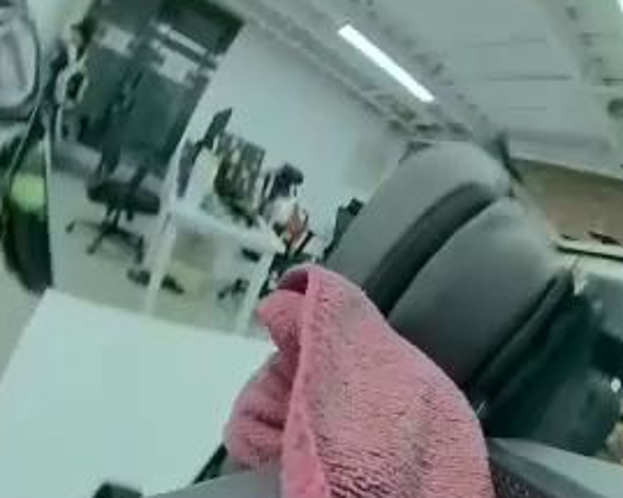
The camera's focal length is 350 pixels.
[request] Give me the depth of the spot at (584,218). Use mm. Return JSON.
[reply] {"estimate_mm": 2659}
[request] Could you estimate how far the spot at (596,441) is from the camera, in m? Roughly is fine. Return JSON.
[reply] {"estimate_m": 0.53}
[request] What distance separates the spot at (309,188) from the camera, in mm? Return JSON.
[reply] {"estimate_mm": 5108}
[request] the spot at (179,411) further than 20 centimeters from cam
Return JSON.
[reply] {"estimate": true}
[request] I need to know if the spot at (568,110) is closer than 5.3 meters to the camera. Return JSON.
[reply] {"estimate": true}
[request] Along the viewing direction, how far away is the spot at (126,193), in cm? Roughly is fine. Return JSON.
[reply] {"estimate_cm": 284}
